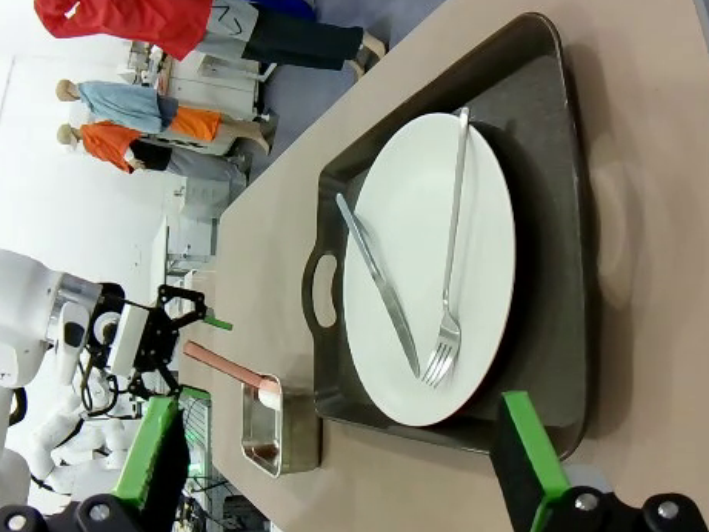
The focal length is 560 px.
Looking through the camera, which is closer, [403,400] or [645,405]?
[645,405]

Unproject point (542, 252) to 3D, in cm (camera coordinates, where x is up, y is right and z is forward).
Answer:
(0.9, 12.7, 36.2)

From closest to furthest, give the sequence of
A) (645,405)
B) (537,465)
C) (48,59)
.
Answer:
(537,465) → (645,405) → (48,59)

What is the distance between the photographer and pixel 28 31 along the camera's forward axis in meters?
3.402

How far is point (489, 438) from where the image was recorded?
0.374 m

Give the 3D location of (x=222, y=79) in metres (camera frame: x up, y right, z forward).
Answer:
(1.441, -1.021, 4.059)

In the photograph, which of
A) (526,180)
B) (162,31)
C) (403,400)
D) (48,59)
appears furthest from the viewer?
(48,59)

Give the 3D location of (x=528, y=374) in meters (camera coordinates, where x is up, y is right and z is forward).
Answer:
(-0.073, 0.118, 0.360)

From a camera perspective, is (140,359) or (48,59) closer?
(140,359)

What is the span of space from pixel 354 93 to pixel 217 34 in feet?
6.181

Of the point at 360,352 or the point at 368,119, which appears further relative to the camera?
the point at 368,119

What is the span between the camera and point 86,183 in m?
4.339

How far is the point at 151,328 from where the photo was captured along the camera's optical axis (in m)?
0.637

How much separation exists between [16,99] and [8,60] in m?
0.346

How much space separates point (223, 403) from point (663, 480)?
1002 mm

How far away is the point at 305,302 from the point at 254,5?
1.974 m

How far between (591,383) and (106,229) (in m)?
4.735

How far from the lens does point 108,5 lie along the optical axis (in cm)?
191.0

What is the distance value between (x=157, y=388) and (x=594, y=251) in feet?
1.822

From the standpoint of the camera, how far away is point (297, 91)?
11.918 ft

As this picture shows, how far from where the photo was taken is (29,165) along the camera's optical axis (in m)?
4.025

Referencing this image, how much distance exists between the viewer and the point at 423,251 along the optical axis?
0.475 meters

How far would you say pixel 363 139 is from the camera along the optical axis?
22.23 inches
